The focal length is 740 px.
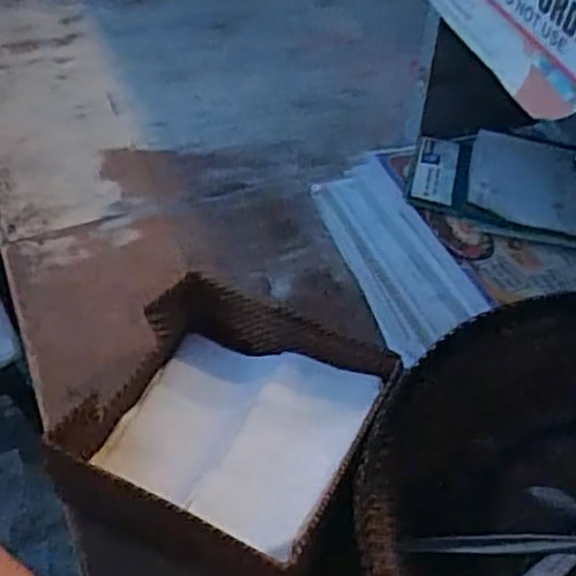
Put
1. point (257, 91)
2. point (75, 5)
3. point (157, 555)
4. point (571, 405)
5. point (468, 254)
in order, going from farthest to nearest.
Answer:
point (75, 5)
point (257, 91)
point (468, 254)
point (571, 405)
point (157, 555)

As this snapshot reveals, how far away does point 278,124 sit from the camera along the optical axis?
0.69 m

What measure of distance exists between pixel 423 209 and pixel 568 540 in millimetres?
282

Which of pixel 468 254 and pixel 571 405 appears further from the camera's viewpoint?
pixel 468 254

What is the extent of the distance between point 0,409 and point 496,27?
2.481 feet

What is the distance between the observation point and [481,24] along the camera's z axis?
50.3 centimetres

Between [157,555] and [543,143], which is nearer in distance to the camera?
[157,555]

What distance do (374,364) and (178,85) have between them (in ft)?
1.28

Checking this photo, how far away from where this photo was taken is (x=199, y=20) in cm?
80.9

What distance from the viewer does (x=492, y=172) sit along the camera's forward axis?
0.60 meters

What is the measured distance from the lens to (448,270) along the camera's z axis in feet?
1.81

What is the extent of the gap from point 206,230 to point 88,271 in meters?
0.10

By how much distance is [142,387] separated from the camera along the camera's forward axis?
46.6cm

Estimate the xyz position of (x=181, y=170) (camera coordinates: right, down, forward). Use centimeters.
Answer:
(-8.9, -9.8, 63.8)

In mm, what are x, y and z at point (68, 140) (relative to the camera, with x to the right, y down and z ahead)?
(-187, -125, 656)

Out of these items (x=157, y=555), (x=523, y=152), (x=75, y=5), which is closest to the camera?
(x=157, y=555)

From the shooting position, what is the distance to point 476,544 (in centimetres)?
38.9

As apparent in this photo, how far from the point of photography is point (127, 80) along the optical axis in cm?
73.5

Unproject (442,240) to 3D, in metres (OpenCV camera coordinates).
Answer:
(0.120, -0.036, 0.569)

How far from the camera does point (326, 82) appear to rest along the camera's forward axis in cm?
74.9

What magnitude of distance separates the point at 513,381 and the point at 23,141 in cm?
45.6

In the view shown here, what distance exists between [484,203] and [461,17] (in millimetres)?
140

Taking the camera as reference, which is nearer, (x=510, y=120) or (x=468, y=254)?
(x=468, y=254)
